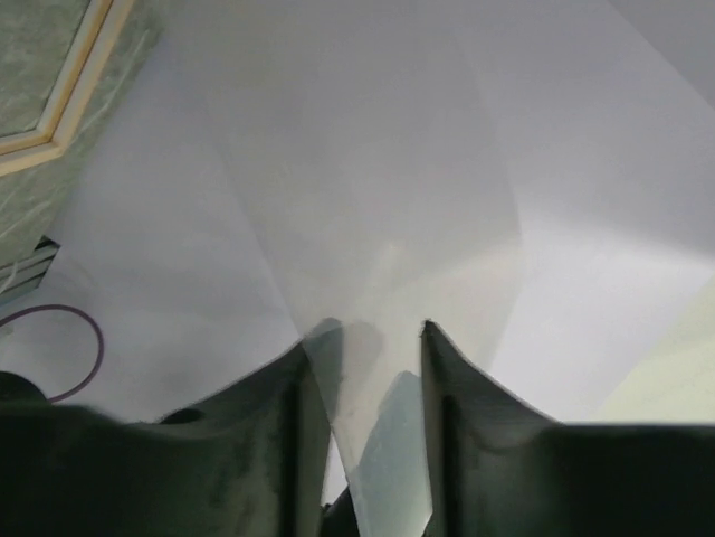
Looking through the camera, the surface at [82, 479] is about 3.4 cm away.
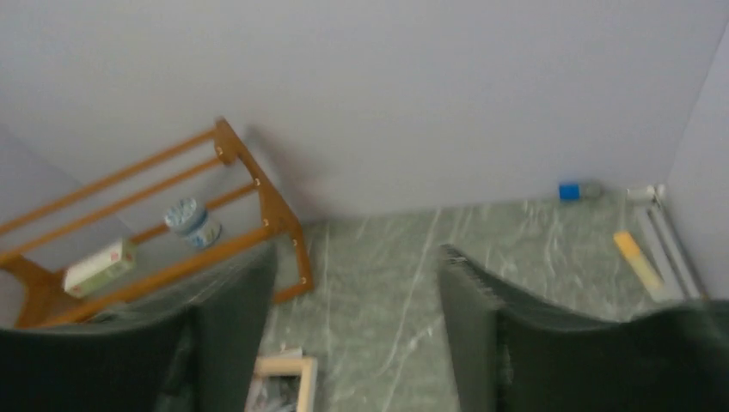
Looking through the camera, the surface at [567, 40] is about 47.6 cm away.
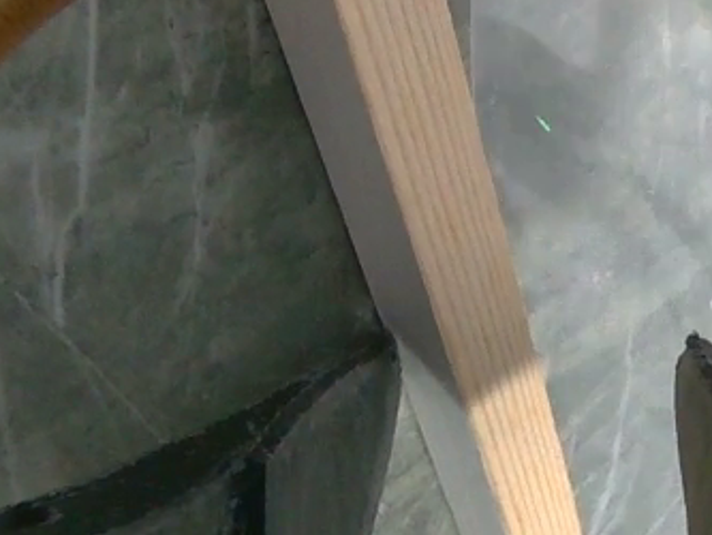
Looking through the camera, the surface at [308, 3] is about 11.9 cm away.
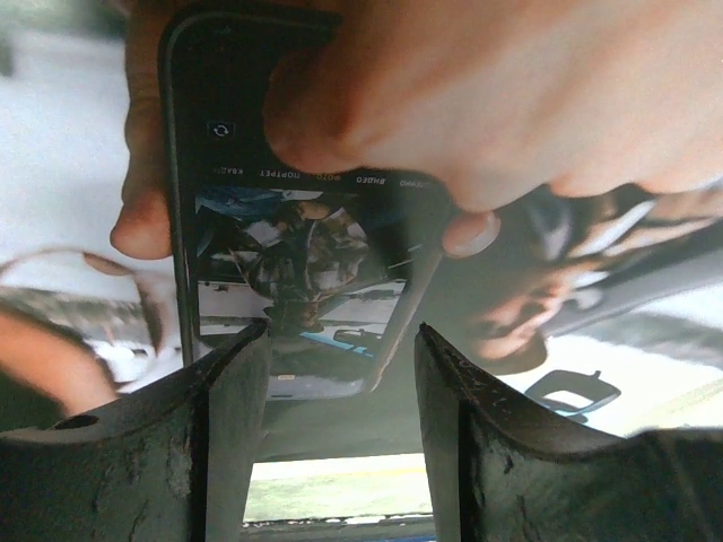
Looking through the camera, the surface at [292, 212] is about 11.7 cm away.
